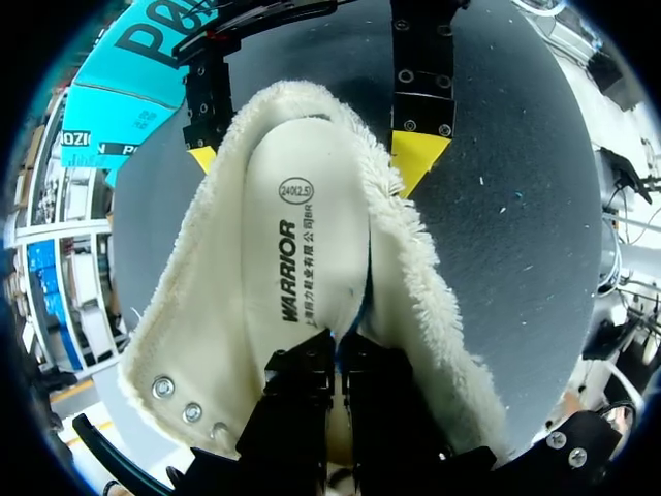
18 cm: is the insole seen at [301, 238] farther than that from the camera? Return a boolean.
False
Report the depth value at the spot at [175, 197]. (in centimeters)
It's roughly 15.7 cm from the lens.
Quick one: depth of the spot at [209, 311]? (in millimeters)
The spot at [209, 311] sits about 79 mm away.
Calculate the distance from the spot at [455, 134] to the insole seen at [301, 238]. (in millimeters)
It comes to 95 mm.
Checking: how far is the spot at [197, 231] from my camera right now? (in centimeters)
Close to 7.4 cm.
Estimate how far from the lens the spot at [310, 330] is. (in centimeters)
Close to 10.1 cm.
